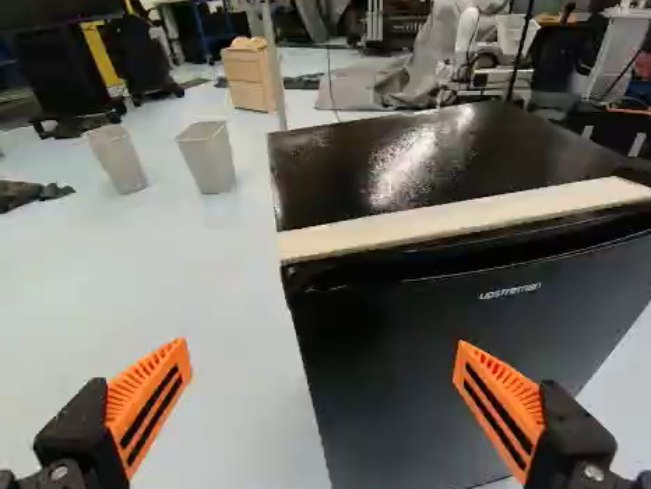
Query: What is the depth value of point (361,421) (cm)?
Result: 48.6
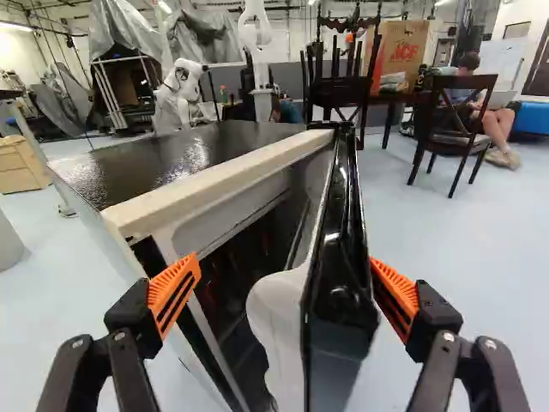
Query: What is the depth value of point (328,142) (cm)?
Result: 46.1
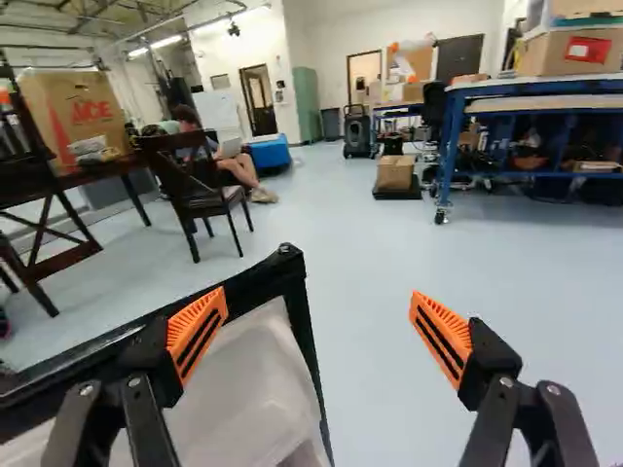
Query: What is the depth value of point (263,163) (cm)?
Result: 392.5
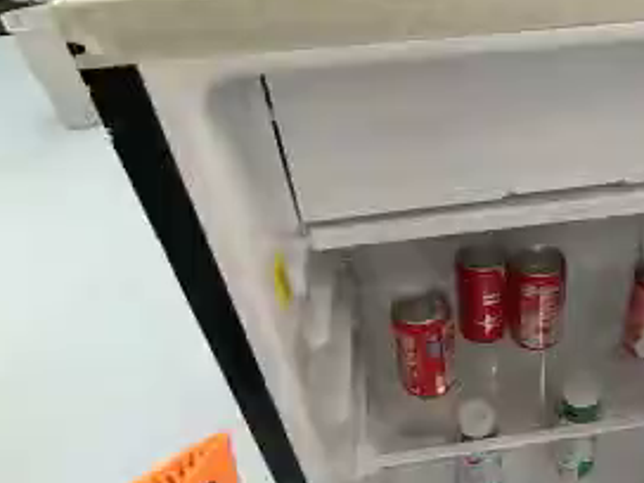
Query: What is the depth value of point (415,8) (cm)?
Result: 21.3
